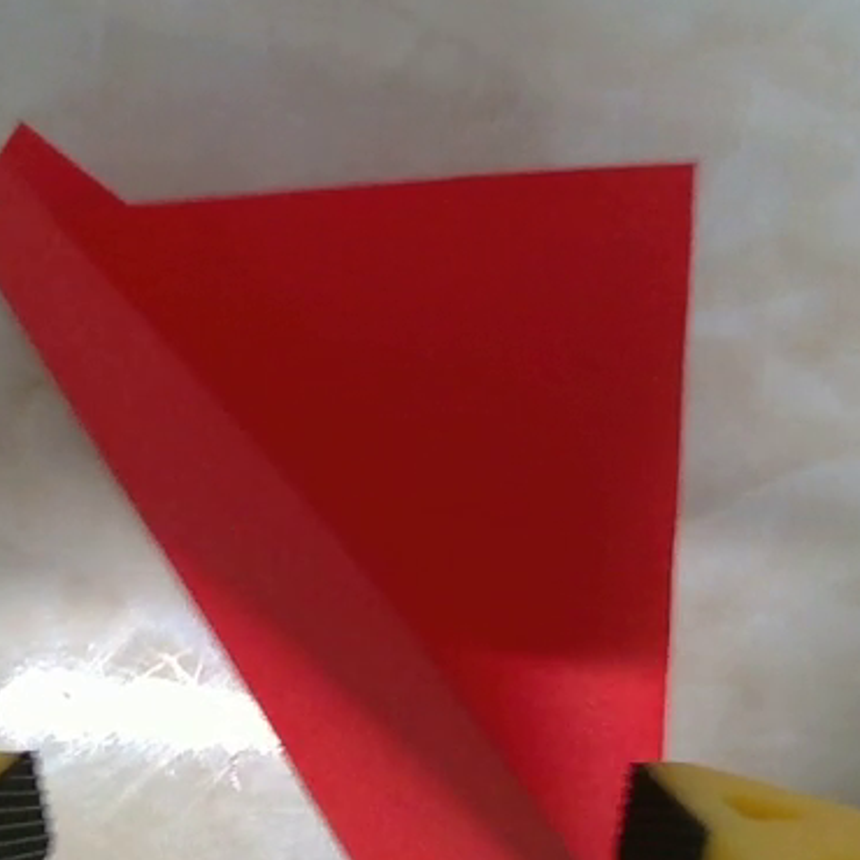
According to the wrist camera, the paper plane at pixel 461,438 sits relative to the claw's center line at 0.025m up.
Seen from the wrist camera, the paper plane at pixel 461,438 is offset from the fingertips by 0.016m to the right.
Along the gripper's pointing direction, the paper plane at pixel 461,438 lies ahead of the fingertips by 0.035m.
